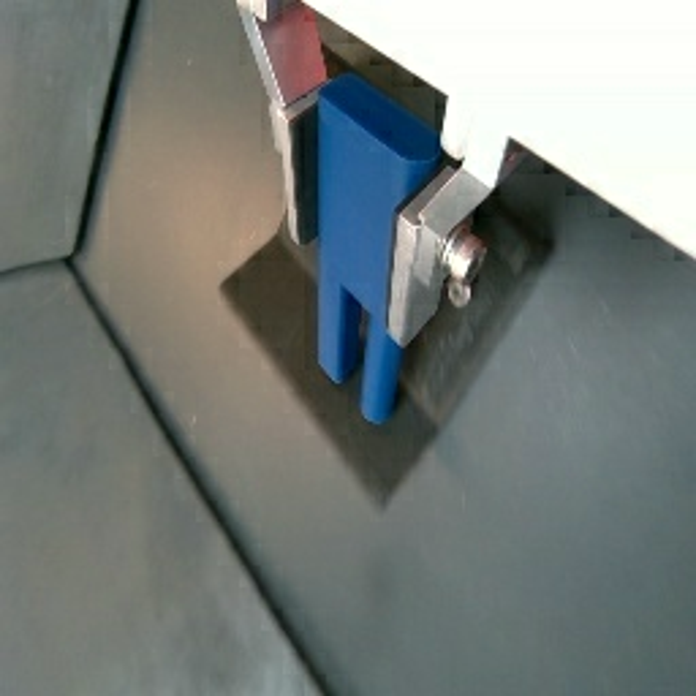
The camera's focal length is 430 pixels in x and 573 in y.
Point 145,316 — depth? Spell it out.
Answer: thirteen inches
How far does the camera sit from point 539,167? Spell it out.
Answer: seven inches
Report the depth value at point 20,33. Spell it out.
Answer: eleven inches
